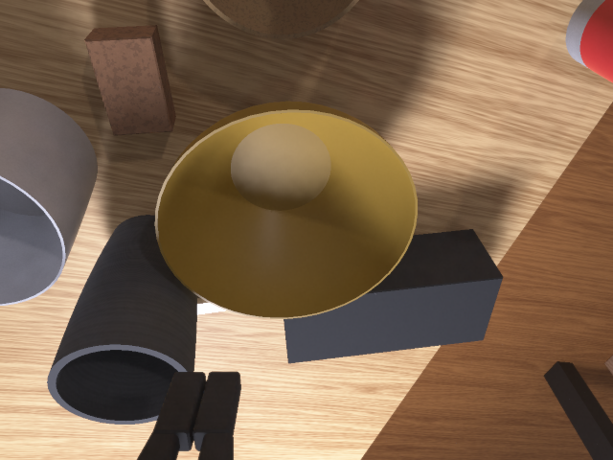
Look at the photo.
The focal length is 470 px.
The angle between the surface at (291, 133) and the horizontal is 0 degrees.
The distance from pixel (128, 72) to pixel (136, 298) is 11.8 centimeters.
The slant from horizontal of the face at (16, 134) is 88 degrees.
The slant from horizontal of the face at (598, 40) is 90 degrees.
